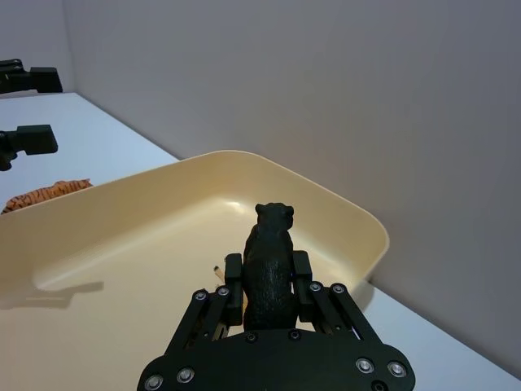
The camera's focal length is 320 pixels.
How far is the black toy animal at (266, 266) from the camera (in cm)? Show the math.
True size: about 2.3 cm
Opposite edges: (243, 267), (291, 266)
Size in pixels = sqrt((291 - 243)^2 + (267 - 266)^2) = 48 px
Depth = focal length * true size / size in pixels = 320 * 2.3 / 48 = 15.3 cm
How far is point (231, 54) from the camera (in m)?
0.41
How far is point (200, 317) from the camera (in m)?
0.14
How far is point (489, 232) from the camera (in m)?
0.29
